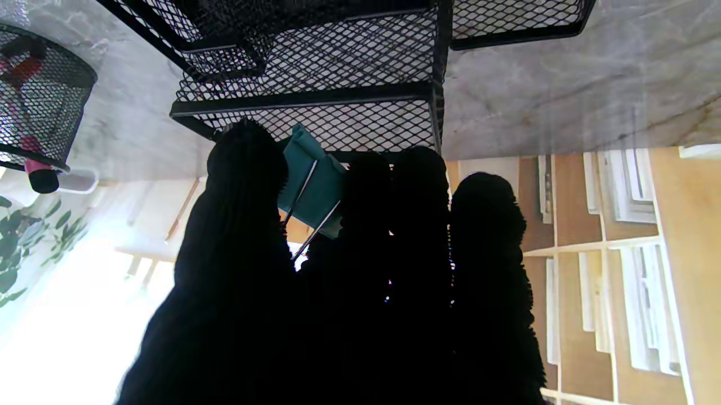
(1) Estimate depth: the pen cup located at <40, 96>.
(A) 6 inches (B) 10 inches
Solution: (B) 10 inches
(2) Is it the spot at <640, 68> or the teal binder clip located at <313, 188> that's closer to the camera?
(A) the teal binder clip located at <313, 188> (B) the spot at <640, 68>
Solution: (A) the teal binder clip located at <313, 188>
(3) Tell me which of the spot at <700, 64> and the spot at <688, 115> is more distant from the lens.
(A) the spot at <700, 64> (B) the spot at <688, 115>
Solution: (B) the spot at <688, 115>
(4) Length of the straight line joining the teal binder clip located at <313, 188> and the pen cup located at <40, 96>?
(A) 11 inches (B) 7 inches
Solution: (A) 11 inches
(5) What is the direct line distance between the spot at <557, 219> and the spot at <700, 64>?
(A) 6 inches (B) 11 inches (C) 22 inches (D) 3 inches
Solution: (A) 6 inches
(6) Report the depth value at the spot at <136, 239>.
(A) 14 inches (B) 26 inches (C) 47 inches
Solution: (B) 26 inches
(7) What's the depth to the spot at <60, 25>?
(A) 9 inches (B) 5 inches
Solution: (A) 9 inches
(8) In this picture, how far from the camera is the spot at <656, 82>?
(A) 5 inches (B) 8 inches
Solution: (B) 8 inches
